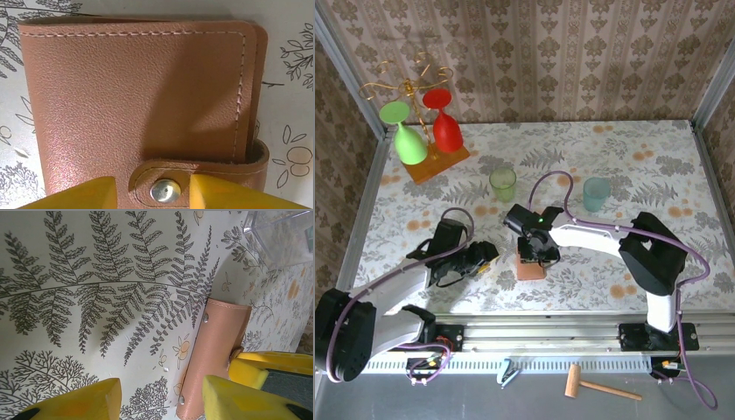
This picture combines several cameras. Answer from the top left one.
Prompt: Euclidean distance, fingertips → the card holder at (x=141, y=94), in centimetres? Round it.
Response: 3 centimetres.

